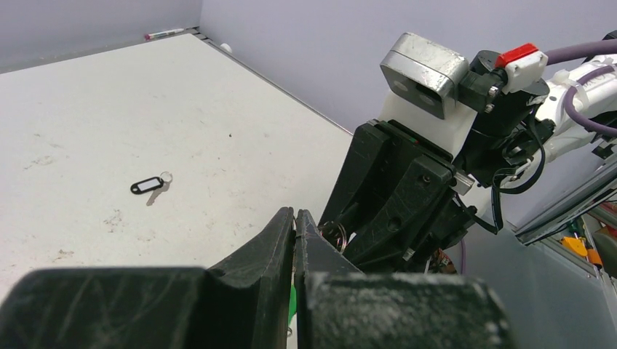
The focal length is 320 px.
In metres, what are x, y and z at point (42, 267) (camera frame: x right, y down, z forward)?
(-0.304, 0.103, 0.357)

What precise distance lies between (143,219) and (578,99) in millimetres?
543

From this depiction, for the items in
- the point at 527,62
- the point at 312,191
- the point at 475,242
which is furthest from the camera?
the point at 475,242

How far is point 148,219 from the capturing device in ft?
1.453

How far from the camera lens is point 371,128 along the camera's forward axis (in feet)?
0.675

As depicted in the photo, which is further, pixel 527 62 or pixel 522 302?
pixel 522 302

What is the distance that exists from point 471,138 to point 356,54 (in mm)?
578

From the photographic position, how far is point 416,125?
20.5 cm

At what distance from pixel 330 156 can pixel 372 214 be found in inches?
18.71

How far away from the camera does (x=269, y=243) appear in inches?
3.86

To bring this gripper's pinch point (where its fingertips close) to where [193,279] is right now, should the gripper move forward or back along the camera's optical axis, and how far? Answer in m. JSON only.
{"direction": "back", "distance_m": 0.115}

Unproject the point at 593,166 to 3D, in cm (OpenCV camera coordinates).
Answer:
(59.2, -2.4, 64.3)

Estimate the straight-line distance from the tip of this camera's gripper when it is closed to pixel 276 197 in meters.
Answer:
0.415

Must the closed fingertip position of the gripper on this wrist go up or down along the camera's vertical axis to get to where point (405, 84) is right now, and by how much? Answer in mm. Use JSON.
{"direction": "up", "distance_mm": 71}

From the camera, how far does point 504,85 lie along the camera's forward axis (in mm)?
170

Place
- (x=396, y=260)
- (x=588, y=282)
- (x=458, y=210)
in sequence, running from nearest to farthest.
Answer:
(x=396, y=260)
(x=458, y=210)
(x=588, y=282)

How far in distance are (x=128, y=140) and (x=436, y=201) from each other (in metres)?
0.508

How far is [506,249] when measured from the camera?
0.702 metres

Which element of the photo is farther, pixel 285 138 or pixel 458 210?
pixel 285 138

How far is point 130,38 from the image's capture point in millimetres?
753

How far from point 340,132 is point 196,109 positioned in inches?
13.44

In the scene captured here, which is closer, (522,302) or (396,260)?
(396,260)

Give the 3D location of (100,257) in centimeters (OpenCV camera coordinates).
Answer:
(-25.6, 9.9, 38.7)

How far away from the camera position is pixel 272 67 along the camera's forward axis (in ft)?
2.871

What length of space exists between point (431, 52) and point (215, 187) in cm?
42.6

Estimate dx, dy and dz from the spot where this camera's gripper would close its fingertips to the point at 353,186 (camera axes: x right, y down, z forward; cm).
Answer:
(3.6, -1.1, 6.2)

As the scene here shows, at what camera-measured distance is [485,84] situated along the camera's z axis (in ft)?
0.529
